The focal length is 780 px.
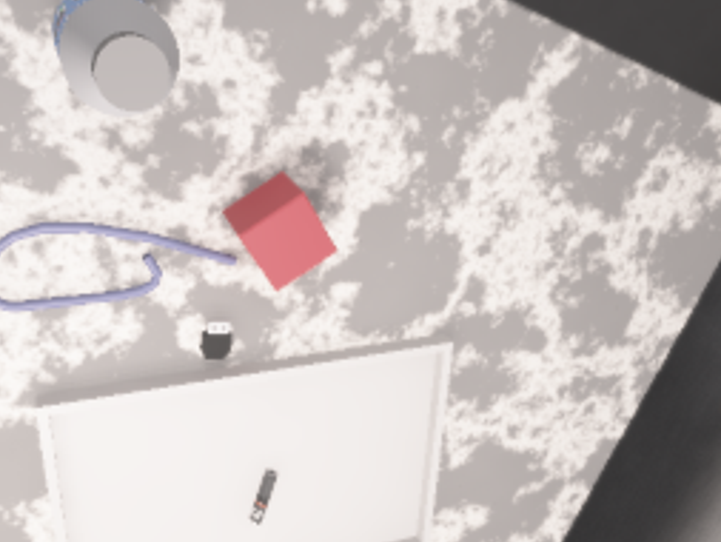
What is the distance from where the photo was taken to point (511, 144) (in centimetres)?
54.9

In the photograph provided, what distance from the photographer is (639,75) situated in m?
0.567

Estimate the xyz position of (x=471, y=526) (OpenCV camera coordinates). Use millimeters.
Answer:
(99, 228, 695)

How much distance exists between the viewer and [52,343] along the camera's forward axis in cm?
47.7

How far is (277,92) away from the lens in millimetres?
470

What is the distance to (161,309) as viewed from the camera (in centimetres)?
49.6

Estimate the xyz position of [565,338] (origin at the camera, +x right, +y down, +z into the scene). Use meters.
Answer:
(0.168, 0.055, 0.645)

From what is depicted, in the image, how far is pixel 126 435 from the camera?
52.0cm

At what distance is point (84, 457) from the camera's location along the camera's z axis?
51.4 cm

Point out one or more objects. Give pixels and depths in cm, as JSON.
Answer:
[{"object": "bottle", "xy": [118, 55], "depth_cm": 30.7}, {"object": "tray", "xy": [203, 466], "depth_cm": 55.4}, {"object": "block", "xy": [280, 229], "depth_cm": 45.5}, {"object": "battery", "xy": [263, 497], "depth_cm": 57.4}, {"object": "plug", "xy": [215, 340], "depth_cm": 51.1}]

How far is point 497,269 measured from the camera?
0.589 meters
